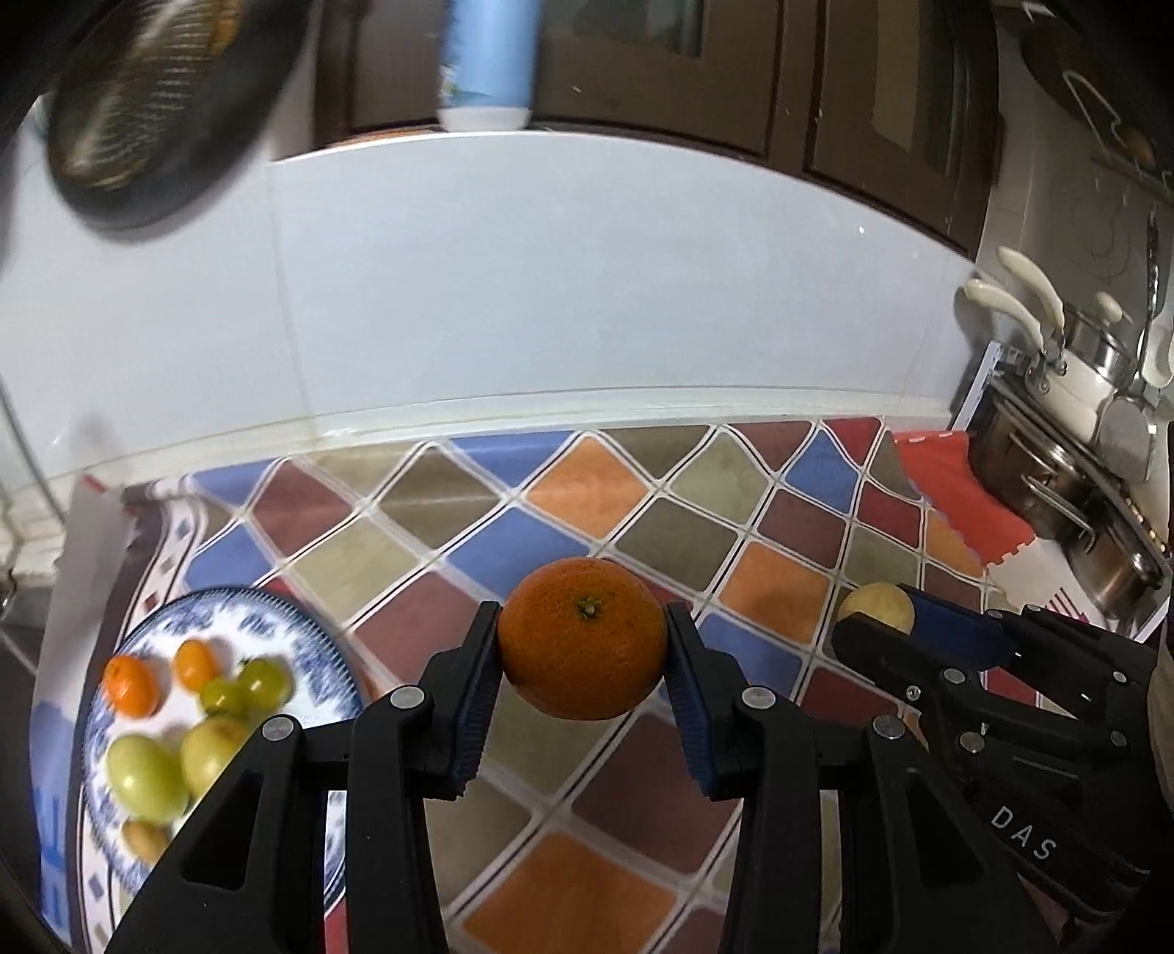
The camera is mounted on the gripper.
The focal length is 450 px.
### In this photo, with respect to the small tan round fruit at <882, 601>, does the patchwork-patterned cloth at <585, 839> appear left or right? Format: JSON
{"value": "left"}

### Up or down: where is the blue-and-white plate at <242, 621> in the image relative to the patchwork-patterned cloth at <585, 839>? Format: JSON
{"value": "up"}

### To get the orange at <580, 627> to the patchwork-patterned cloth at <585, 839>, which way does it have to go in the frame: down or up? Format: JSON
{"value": "down"}

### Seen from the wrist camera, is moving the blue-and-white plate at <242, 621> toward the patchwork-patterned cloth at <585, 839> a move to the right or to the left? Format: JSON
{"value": "right"}

